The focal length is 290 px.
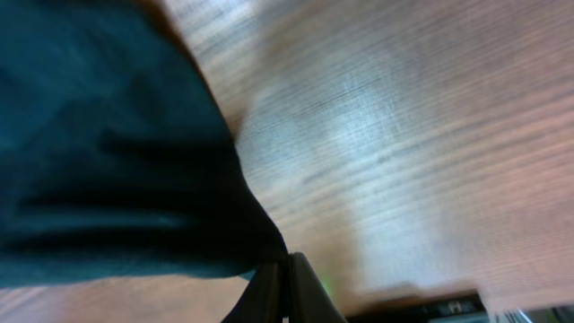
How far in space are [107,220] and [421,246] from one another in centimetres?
23.2

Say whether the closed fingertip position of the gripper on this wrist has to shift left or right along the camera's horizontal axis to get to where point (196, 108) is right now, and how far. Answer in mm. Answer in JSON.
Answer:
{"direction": "left", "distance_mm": 46}

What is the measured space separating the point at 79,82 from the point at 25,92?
0.033 m

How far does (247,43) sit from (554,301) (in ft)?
1.168

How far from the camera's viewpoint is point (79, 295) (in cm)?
29.7

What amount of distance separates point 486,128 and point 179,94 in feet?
0.535

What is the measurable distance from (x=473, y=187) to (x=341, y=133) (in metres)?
0.096

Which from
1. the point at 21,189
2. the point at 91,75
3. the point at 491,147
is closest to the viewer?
the point at 91,75

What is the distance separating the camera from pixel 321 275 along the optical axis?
0.256 m

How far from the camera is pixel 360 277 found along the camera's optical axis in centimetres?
25.6

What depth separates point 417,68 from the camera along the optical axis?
0.136 metres

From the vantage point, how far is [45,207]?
201 millimetres

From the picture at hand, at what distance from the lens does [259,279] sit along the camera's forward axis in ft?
0.234

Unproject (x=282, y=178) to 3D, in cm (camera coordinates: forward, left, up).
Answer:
(18.3, 0.1, -1.2)

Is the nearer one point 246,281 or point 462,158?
point 462,158

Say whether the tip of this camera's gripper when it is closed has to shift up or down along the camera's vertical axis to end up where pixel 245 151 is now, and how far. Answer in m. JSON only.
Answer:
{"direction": "up", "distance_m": 0.040}

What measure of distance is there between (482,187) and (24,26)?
0.259 metres

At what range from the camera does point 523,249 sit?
222 millimetres

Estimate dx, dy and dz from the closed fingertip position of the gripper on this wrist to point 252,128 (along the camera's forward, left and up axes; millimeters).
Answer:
(65, 17, 52)

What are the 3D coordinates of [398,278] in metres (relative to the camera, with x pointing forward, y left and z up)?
(0.255, -0.101, -0.104)

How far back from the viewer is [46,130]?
0.164m

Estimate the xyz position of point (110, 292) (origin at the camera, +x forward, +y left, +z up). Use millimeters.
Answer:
(289, 174, -132)

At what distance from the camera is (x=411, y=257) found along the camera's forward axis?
23.4 cm

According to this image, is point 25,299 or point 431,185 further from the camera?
point 25,299

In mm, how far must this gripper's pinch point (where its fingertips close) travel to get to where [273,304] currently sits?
34

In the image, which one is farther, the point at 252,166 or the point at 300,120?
the point at 252,166

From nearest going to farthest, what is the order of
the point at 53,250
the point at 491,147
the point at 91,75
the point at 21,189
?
the point at 91,75, the point at 491,147, the point at 21,189, the point at 53,250
